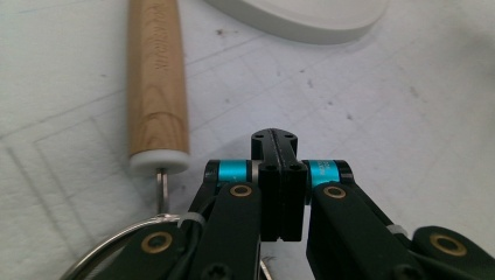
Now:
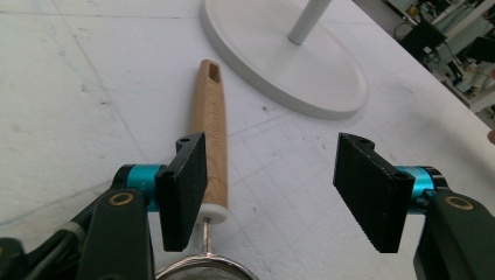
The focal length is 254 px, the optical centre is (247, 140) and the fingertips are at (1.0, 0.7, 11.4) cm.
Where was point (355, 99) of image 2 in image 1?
[366, 11]
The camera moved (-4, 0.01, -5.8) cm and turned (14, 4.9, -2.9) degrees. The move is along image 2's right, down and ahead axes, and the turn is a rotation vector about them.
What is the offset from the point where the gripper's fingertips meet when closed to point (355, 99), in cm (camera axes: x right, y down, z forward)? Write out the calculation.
Same point in image 1: (366, 11)
Lens distortion: small
Corrected for the turn = (366, 11) rotated by (-14, -4.9, 2.9) degrees = (336, 89)
Shift in x = 336 − 355 = -19 px
Pixels from centre = 336 − 247 = 89 px
Depth = (focal length × move right − pixels from centre × move ahead) ÷ shift = (254 × (-4) − 89 × (-5.8)) ÷ (-19) = (-1016 − (-516.2)) ÷ (-19) = -499.8 ÷ (-19) = 26.3 cm
Right of the camera = (x − centre x) × depth ÷ focal length = (355 − 247) × 26.3 ÷ 254 = 11.2 cm
Down from the camera = (y − centre y) × depth ÷ focal length = (99 − 140) × 26.3 ÷ 254 = -4.2 cm
Offset = (right, down, depth) − fingertips = (11.2, -4.2, 26.3) − (1.0, 0.7, 11.4) = (10.2, -4.9, 14.9) cm
Between the fingers? no
